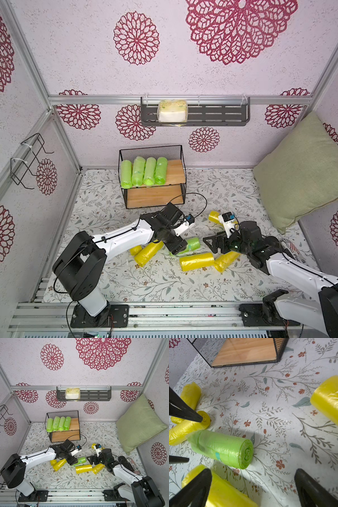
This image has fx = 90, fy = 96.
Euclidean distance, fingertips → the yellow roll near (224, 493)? I'd put it at 3.2 in.
